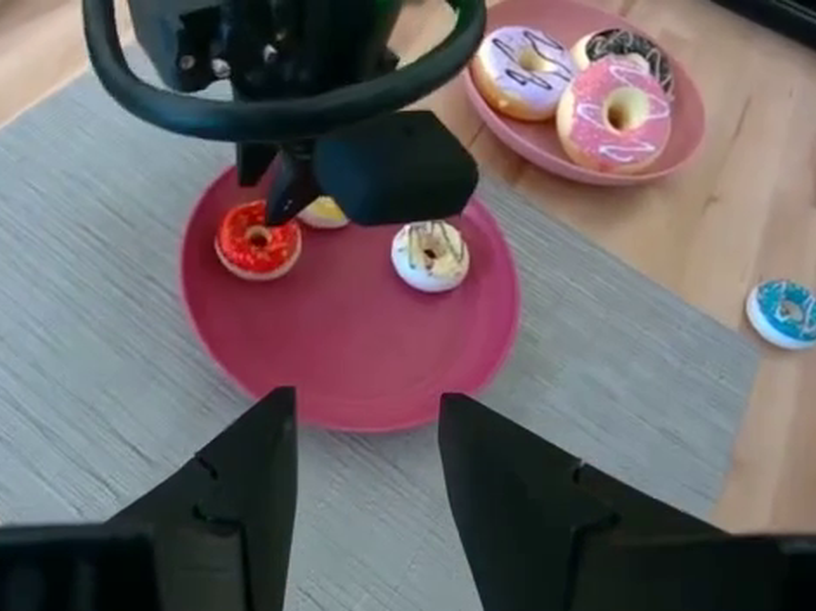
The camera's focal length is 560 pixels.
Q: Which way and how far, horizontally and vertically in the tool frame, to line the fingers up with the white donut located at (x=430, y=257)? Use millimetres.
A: Right by 57 millimetres and down by 30 millimetres.
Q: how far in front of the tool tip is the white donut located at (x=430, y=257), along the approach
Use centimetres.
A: About 26 centimetres.
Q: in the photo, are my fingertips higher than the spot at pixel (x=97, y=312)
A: No.
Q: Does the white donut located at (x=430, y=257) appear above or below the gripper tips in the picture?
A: Above.
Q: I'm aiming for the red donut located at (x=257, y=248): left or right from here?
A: Left.
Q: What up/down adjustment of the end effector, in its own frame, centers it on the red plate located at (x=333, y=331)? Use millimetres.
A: Down by 65 millimetres.
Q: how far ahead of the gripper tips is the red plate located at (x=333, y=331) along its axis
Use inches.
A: About 8 inches.
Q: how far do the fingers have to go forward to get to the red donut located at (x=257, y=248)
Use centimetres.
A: About 23 centimetres.
